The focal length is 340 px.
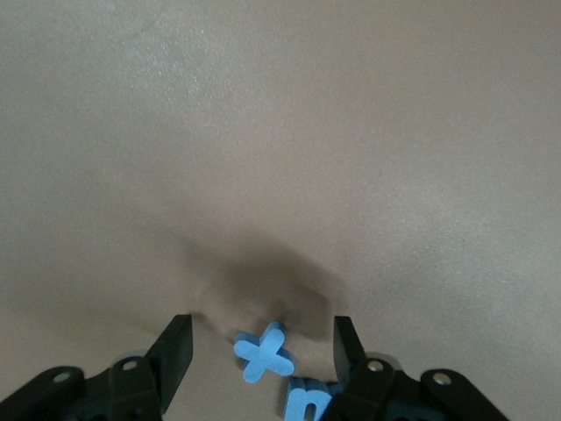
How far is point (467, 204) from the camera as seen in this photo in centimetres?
15.4

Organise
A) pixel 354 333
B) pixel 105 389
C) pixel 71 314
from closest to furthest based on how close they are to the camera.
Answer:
pixel 105 389 → pixel 354 333 → pixel 71 314

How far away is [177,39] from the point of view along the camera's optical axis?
0.141 metres

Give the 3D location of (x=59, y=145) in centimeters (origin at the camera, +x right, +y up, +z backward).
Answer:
(-9.8, 3.0, -14.7)

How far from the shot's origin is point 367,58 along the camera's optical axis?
0.471 ft

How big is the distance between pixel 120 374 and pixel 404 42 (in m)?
0.165

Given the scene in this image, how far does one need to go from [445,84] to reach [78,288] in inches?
7.43

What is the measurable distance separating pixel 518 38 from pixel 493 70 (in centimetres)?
1.6

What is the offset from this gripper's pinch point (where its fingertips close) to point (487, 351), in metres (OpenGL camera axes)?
(0.110, -0.005, 0.000)

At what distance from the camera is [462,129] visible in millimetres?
149

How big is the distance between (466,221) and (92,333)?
183 millimetres

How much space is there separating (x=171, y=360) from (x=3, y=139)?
0.392 ft

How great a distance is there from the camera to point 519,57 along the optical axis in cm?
14.4

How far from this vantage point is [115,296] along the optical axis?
0.517 ft

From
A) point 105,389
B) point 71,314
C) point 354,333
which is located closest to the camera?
point 105,389

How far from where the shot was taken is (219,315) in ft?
0.524

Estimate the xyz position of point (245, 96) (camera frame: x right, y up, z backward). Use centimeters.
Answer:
(-1.6, 5.0, -14.5)

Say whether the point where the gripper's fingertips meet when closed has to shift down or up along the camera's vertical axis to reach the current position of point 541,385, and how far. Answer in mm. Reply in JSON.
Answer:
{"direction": "down", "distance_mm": 23}

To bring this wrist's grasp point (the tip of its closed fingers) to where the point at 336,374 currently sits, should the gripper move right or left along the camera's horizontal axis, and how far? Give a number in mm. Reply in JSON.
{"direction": "right", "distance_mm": 34}

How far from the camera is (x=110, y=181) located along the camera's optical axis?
15.0 centimetres

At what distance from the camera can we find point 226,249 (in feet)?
0.509

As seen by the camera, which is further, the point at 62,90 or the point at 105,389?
the point at 62,90

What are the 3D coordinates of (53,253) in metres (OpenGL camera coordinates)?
(-0.105, -0.018, -0.154)

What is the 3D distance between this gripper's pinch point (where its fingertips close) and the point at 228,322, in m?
0.020

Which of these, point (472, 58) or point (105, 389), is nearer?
point (105, 389)

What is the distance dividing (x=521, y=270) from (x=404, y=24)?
0.124 meters
